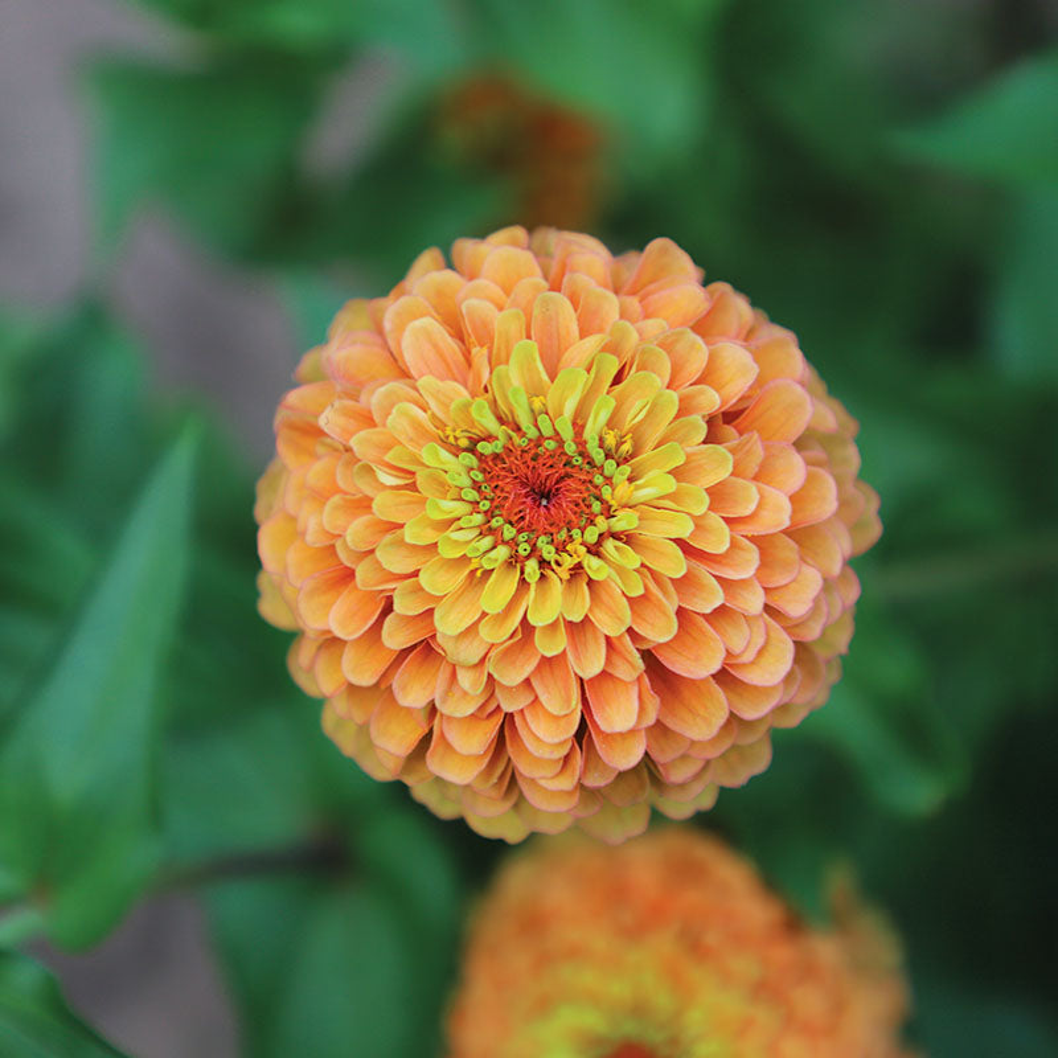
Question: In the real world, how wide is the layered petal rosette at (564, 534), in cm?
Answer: About 7.1 cm

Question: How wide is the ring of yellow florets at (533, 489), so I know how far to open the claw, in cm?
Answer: About 2.5 cm

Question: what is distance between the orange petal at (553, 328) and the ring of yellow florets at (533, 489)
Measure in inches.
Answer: About 0.8 in

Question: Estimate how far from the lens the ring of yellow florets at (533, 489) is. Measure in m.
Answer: About 0.197 m

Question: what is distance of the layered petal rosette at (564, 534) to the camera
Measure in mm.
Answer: About 196 mm

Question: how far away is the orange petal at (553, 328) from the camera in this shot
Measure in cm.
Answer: About 19.4 cm

